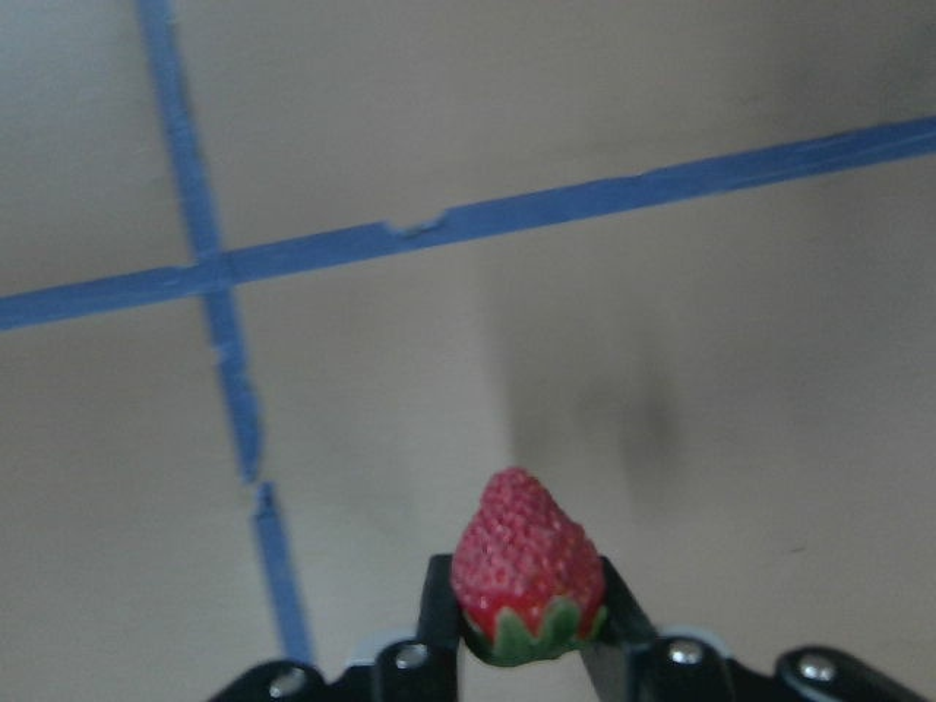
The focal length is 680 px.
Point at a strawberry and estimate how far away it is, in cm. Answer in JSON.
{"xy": [528, 578], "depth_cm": 12.6}
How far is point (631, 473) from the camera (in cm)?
19.3
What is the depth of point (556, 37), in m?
0.185
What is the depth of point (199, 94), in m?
0.193
